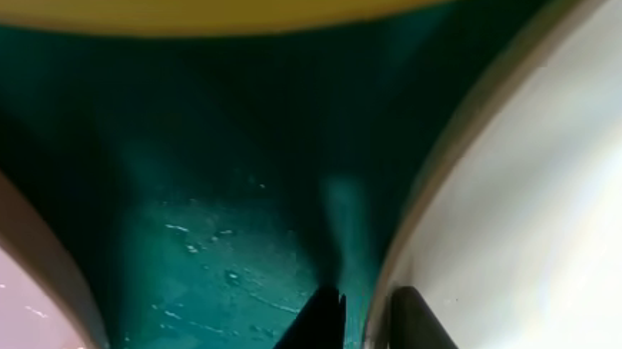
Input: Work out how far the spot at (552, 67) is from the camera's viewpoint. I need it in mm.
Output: The camera is 77 mm from the spot at (552, 67).
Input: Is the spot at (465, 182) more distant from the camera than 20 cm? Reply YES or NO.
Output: NO.
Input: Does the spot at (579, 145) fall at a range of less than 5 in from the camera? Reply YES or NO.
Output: YES.
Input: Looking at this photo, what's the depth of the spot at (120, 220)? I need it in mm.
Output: 89 mm.
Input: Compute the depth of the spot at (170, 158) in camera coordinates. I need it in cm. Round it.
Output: Maybe 8 cm.
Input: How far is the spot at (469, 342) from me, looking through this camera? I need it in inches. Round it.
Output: 5 in or so.
